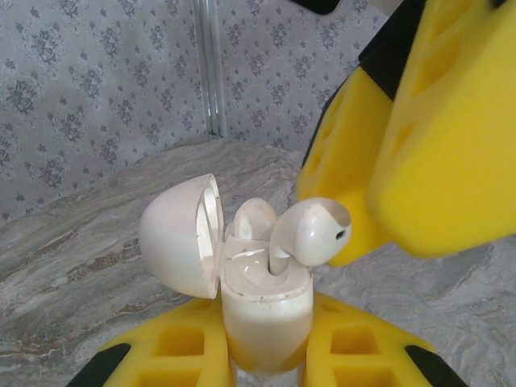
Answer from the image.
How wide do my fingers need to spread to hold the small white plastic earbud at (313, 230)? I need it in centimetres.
1.9 centimetres
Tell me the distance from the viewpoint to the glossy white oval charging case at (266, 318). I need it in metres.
0.061 metres
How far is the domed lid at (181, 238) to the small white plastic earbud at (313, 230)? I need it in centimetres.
2.6 centimetres
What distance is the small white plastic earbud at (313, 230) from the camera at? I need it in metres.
0.063 metres
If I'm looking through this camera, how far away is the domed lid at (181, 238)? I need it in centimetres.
6.1 centimetres
